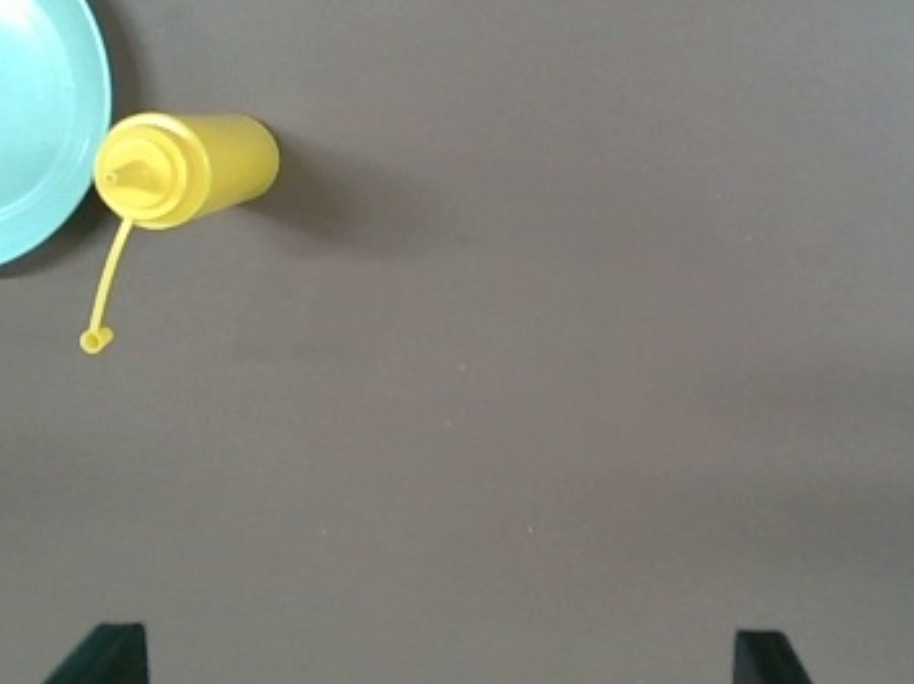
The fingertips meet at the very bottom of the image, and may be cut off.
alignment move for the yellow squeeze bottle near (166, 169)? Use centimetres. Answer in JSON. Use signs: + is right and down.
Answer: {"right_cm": -12.8, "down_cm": -8.0}
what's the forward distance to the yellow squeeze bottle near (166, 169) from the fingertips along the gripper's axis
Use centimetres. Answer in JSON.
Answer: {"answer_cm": 25.2}
